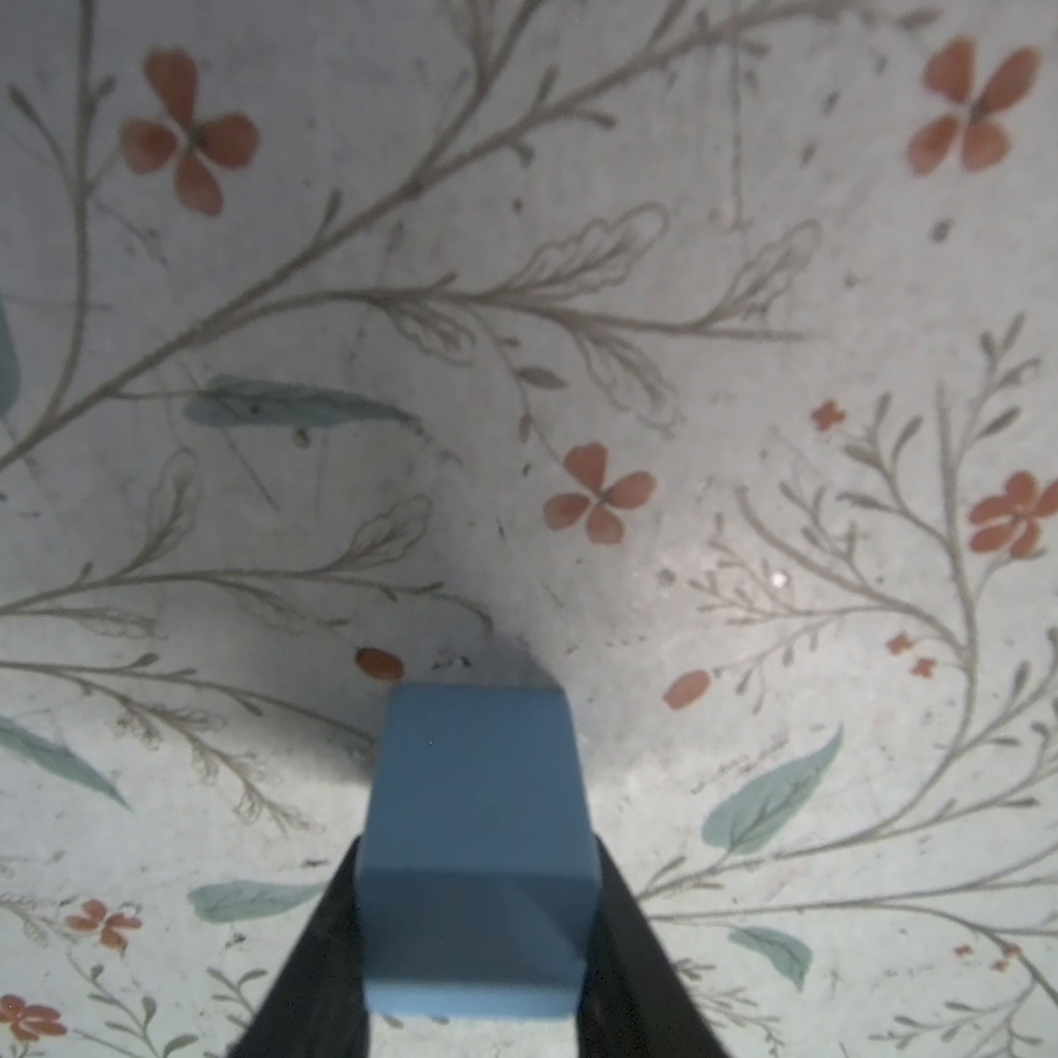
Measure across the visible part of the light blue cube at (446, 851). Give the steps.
Real span: about 3.0 cm
Opposite edges: (359, 849), (598, 855)
Span in pixels = sqrt((598 - 359)^2 + (855 - 849)^2) = 239 px
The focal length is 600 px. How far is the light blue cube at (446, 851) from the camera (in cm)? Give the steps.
Distance = focal length * real span / span in pixels = 600 * 3.0 / 239 = 7.5 cm
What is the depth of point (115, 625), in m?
0.093
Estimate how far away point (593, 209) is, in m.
0.068
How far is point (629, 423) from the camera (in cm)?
7.8
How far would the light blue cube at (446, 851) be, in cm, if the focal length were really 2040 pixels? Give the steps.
Distance = focal length * real span / span in pixels = 2040 * 3.0 / 239 = 25.6 cm
